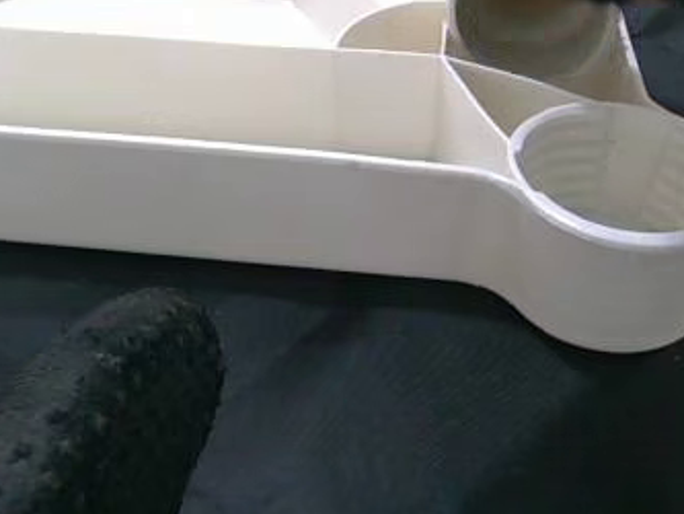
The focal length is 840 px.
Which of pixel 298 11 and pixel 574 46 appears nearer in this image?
pixel 574 46

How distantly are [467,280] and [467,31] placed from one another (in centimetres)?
7.2

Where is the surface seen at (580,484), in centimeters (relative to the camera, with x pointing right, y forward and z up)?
(5.3, 18.1, -5.0)

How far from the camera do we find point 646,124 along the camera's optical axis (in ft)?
0.683

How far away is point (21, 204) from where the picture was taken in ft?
0.722

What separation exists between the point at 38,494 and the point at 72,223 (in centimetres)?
16.6

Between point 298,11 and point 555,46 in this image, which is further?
point 298,11

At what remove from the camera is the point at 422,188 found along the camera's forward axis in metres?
0.203

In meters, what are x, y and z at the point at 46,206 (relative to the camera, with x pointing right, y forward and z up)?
(-0.075, 0.219, 0.013)

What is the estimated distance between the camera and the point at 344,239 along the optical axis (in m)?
0.214

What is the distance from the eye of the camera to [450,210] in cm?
20.5

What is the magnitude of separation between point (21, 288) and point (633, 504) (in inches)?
6.13

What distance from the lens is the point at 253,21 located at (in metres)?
0.323

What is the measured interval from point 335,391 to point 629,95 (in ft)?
0.381

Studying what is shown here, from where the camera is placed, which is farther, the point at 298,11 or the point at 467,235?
the point at 298,11

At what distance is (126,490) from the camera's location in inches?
2.94

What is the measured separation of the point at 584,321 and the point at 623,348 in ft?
0.044

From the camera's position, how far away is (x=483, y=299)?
0.216 meters

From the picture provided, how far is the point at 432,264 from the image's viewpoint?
0.215 meters

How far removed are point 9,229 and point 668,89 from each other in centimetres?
22.8

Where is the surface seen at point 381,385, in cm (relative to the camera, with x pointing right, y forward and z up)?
(0.9, 19.7, -3.1)
